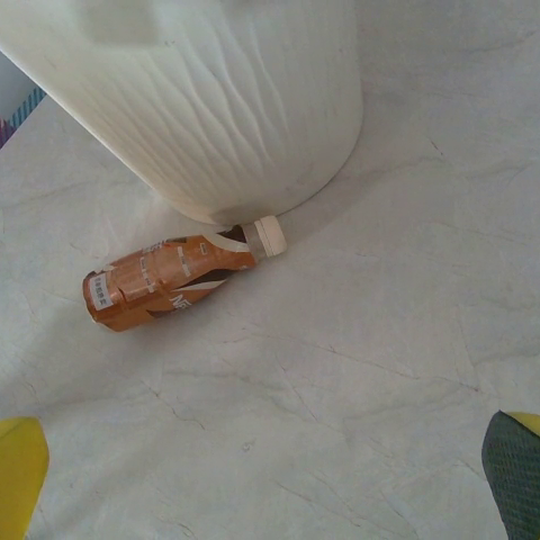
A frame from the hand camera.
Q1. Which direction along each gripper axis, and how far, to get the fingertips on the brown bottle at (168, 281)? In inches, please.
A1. 2.8 in to the left, 3.3 in down, 9.2 in forward

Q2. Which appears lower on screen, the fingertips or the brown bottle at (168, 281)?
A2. the fingertips

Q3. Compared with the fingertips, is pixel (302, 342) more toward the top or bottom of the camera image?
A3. top

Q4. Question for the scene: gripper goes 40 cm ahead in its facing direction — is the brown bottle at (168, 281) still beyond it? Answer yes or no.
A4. no

